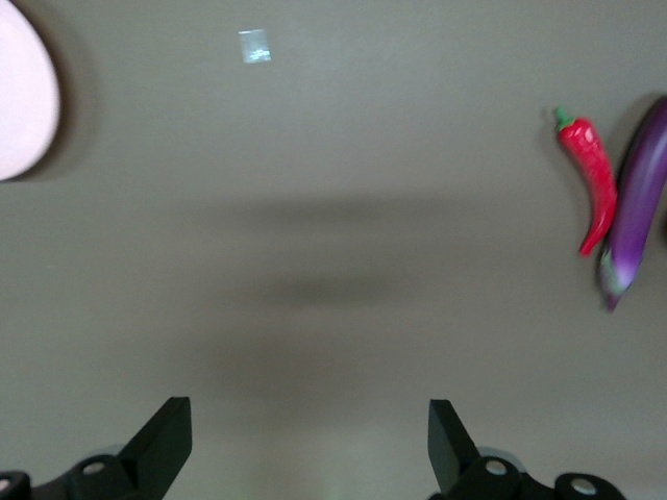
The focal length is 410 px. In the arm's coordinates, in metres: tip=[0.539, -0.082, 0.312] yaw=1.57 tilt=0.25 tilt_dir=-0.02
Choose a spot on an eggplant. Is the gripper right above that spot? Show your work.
Eggplant: at (644, 169)
Where the gripper would land: (328, 217)
Gap right in the image ≈ 0.329 m
Gap up in the image ≈ 0.054 m
Image right, in the arm's axes = (cos(yaw), sin(yaw)) = (cos(1.57), sin(1.57)) = (0.001, 1.000)
Image up, in the arm's axes = (-sin(yaw), cos(yaw)) = (-1.000, 0.001)
Move = gap right × image right + gap up × image up = 0.329 × (0.001, 1.000) + 0.054 × (-1.000, 0.001) = (-0.054, 0.329) m
New position = tip + move = (0.539, -0.082) + (-0.054, 0.329) = (0.485, 0.247) m
Length of the move = √((-0.054)² + 0.329²) = 0.333 m
Lined up (within 0.02 m)? 0.333 ≥ 0.02, so no
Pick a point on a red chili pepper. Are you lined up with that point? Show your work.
Red chili pepper: at (577, 134)
Where the gripper would land: (328, 217)
Gap right in the image ≈ 0.264 m
Gap up in the image ≈ 0.089 m
Image right, in the arm's axes = (cos(yaw), sin(yaw)) = (cos(1.57), sin(1.57)) = (0.001, 1.000)
Image up, in the arm's axes = (-sin(yaw), cos(yaw)) = (-1.000, 0.001)
Move = gap right × image right + gap up × image up = 0.264 × (0.001, 1.000) + 0.089 × (-1.000, 0.001) = (-0.089, 0.264) m
New position = tip + move = (0.539, -0.082) + (-0.089, 0.264) = (0.450, 0.182) m
Length of the move = √((-0.089)² + 0.264²) = 0.279 m
Lined up (within 0.02 m)? 0.279 ≥ 0.02, so no
